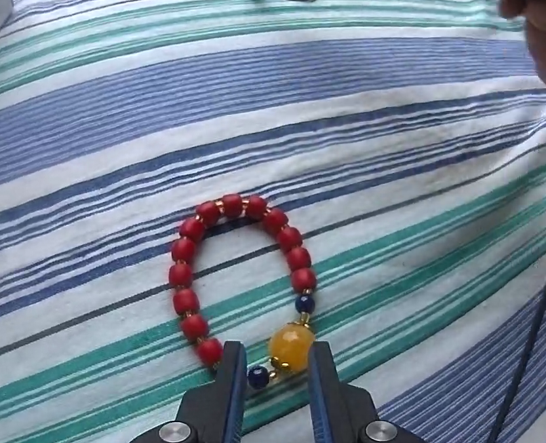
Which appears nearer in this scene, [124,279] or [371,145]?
[124,279]

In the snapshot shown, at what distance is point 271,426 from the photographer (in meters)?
0.131

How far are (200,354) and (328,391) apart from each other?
6.2 centimetres

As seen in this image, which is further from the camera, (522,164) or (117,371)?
(522,164)

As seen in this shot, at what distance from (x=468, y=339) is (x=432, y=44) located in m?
0.230

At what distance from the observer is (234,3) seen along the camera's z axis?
0.255 meters

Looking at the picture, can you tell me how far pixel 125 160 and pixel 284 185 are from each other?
0.073 m

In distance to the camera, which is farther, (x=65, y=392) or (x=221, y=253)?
(x=221, y=253)

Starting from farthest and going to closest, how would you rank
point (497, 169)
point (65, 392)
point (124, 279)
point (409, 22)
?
point (409, 22) > point (497, 169) > point (124, 279) > point (65, 392)

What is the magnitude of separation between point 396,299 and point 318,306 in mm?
36

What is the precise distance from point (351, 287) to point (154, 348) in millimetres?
82

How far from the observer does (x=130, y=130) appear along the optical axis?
7.19 inches

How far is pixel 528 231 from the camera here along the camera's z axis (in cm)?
20.4

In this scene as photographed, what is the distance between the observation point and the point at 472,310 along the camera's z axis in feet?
0.557

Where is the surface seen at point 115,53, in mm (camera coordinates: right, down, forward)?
(-91, -99, 209)

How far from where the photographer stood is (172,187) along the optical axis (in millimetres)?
171

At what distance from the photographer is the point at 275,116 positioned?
8.01 inches

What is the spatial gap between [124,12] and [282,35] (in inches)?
4.19

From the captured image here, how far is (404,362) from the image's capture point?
0.152m

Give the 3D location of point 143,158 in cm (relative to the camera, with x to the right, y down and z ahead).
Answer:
(-5.9, -2.9, 17.6)

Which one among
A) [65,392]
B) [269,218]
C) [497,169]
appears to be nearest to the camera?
[65,392]

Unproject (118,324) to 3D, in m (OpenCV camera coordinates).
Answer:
(-0.057, 0.037, 0.138)

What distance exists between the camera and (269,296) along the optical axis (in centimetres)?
15.5
